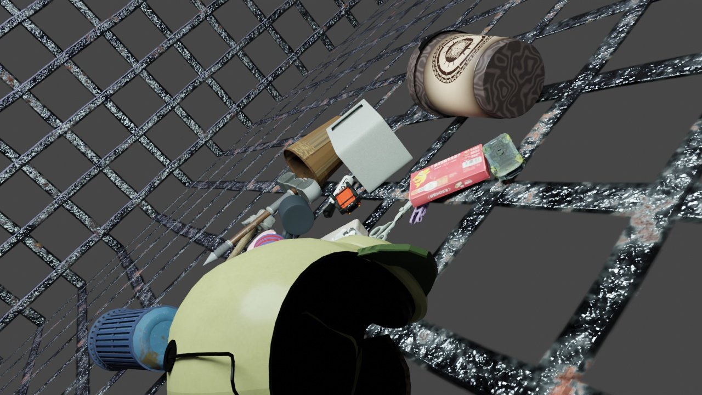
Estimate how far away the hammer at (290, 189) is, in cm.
121.3
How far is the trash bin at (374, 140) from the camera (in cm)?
111.5
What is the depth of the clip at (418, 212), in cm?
83.0
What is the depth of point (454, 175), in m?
0.825
